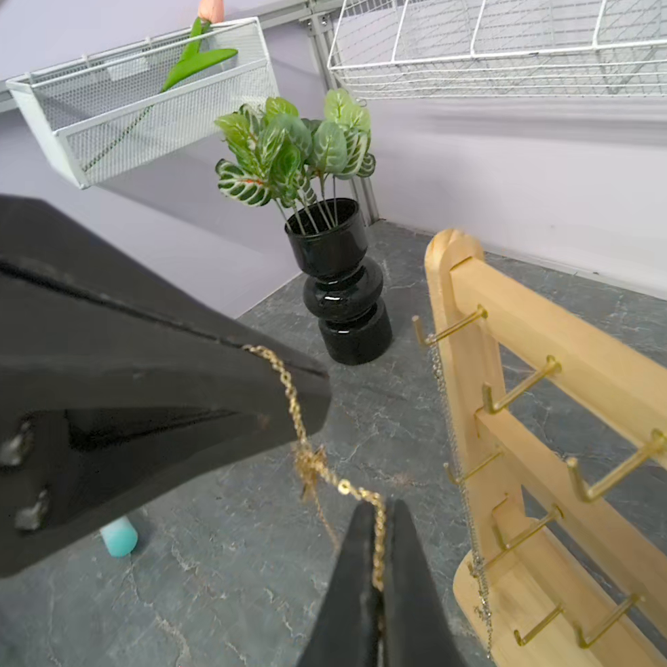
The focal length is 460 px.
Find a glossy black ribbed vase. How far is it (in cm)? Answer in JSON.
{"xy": [342, 288], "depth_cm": 53.9}
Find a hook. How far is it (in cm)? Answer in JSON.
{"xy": [659, 446], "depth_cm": 12.9}
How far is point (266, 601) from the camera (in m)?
0.379
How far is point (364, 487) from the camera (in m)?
0.442
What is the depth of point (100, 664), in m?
0.370
